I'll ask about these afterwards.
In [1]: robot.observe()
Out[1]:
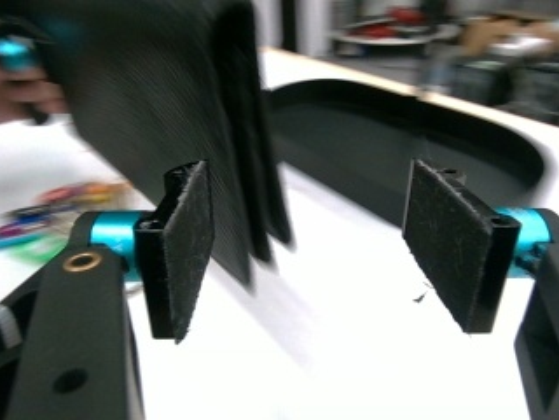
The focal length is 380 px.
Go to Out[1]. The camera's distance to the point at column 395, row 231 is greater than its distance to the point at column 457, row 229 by nineteen centimetres.
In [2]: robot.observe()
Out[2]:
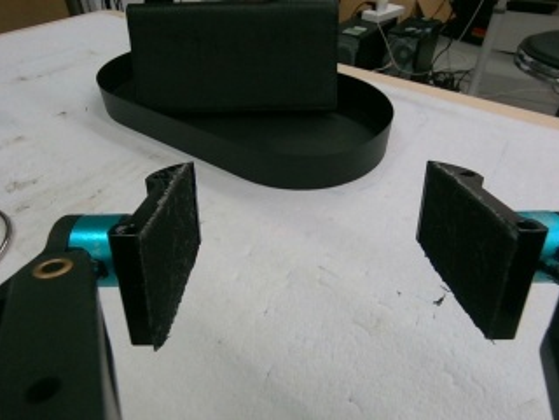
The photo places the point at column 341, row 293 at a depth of twenty-one centimetres.
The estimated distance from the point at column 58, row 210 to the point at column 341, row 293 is twenty centimetres.
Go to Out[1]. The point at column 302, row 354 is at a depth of twenty centimetres.
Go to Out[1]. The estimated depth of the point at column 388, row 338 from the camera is twenty-one centimetres.
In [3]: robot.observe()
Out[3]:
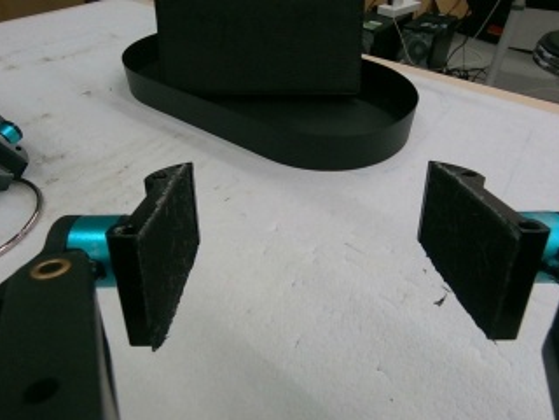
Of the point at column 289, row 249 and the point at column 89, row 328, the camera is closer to the point at column 89, row 328.
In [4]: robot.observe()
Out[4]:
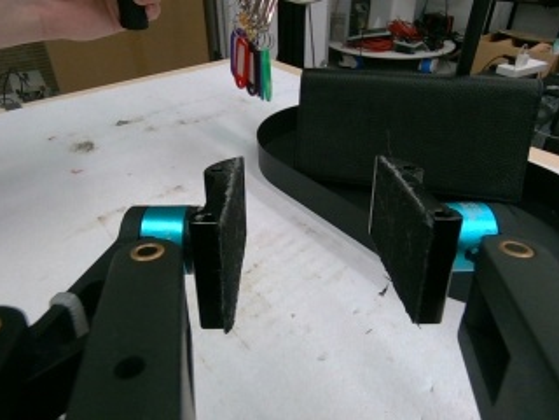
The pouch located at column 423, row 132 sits thirty-one centimetres from the camera.
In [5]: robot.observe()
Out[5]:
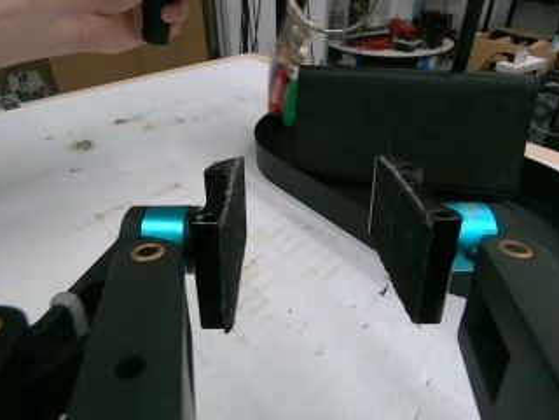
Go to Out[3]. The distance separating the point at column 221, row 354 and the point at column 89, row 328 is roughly twelve centimetres.
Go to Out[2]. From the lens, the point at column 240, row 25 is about thirty-three centimetres away.
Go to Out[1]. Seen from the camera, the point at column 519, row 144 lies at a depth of thirty-two centimetres.
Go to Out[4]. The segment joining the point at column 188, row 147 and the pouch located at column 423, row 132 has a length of twenty-four centimetres.
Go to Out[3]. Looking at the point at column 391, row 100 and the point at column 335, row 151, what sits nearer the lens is the point at column 335, row 151.
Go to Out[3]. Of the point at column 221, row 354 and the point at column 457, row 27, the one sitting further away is the point at column 457, row 27.
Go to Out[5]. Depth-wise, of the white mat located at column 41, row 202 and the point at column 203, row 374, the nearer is the point at column 203, row 374.
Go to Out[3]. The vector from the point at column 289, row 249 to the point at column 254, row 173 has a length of eight centimetres.
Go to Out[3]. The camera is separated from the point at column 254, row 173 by twenty-seven centimetres.
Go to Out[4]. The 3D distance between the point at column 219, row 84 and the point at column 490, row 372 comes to fifty-seven centimetres.
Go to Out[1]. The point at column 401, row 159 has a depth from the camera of thirty-six centimetres.
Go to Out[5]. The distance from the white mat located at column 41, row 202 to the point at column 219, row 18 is one hundred ninety centimetres.
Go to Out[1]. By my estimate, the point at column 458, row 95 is one hundred fifty centimetres from the camera.
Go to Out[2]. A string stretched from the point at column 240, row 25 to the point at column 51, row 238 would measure thirty centimetres.
